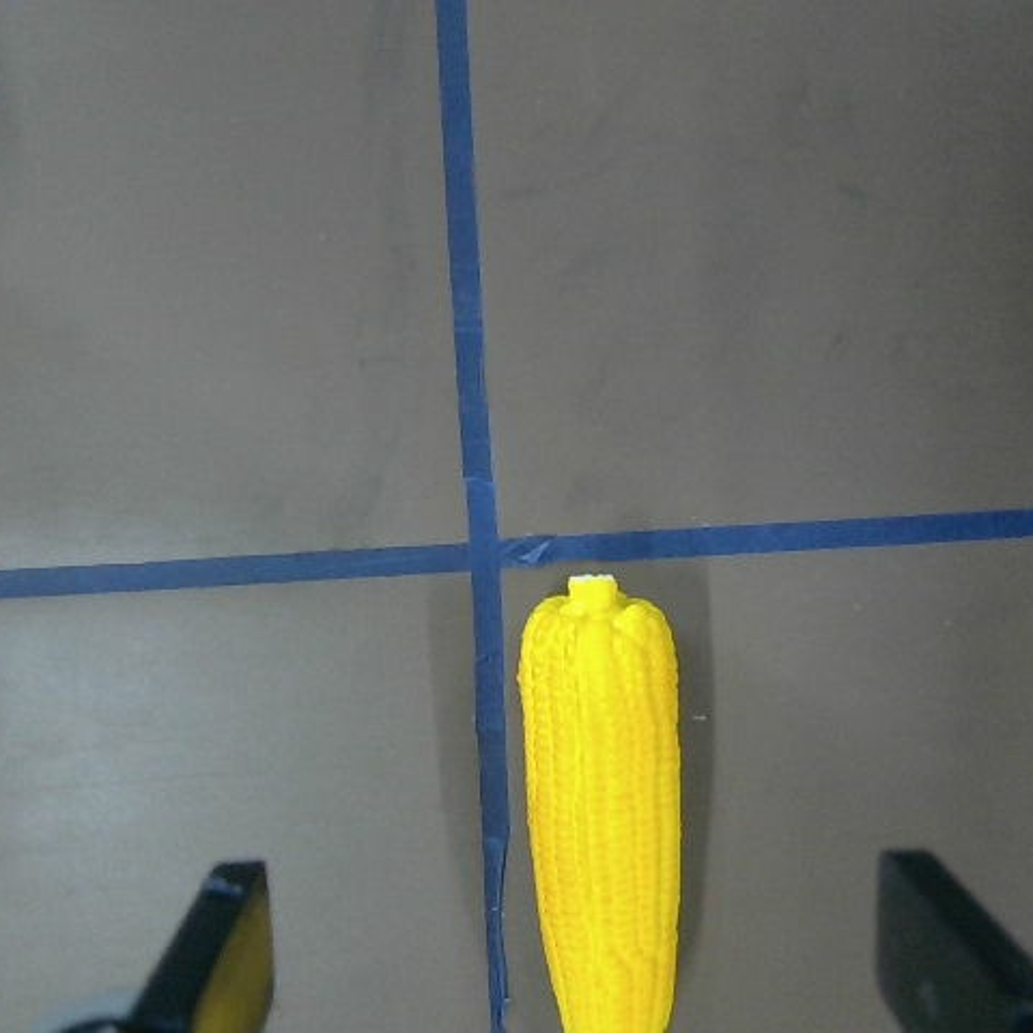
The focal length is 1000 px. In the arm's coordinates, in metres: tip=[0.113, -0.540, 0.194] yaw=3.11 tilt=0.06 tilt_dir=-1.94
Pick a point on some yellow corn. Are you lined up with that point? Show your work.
Yellow corn: at (603, 797)
Spot straight below the gripper: (526, 674)
Offset right in the picture ≈ 0.023 m
Offset up in the picture ≈ -0.038 m
Picture right, in the arm's axes = (cos(yaw), sin(yaw)) = (cos(3.11), sin(3.11)) = (-1.000, 0.032)
Picture up, in the arm's axes = (-sin(yaw), cos(yaw)) = (-0.032, -1.000)
Move = offset right * picture right + offset up * picture up = 0.023 * (-1.000, 0.032) + (-0.038) * (-0.032, -1.000) = (-0.022, 0.039) m
New position = tip + move = (0.113, -0.540) + (-0.022, 0.039) = (0.091, -0.501) m
Length of the move = sqrt((-0.022)^2 + 0.039^2) = 0.045 m
Lined up (within 0.02 m)? 0.045 >= 0.02, so no
